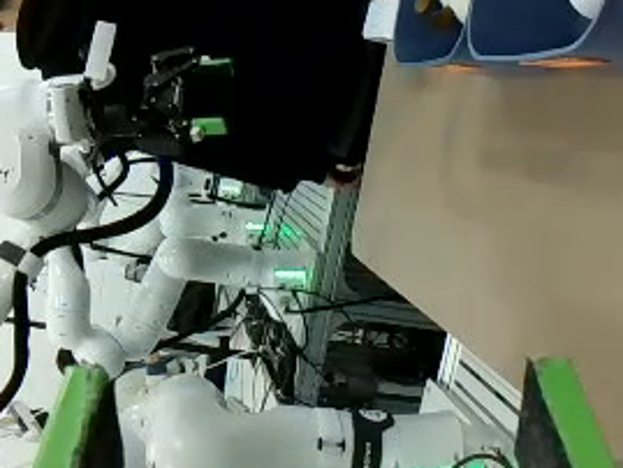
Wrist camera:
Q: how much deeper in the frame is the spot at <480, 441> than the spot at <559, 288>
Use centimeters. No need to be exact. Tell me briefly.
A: That's about 40 cm.
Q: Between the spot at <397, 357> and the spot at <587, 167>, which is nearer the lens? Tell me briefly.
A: Pretty sure it's the spot at <587, 167>.
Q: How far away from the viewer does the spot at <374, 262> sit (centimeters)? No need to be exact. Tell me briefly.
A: Maybe 107 cm.
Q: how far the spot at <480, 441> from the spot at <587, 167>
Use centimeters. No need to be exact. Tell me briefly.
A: Around 51 cm.
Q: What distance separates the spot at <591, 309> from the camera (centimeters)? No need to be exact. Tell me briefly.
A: Depth: 54 cm.
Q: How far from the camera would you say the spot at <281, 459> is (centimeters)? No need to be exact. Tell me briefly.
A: Its depth is about 97 cm.
